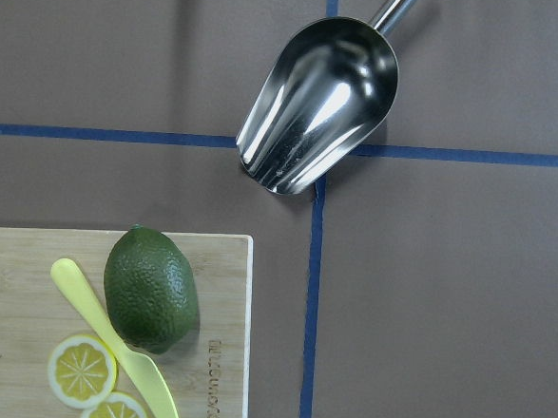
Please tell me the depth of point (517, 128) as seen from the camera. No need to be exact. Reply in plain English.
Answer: Roughly 377mm from the viewpoint.
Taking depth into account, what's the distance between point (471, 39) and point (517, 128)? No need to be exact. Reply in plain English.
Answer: My estimate is 87mm.
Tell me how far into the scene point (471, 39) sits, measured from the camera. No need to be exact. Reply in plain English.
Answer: About 384mm.
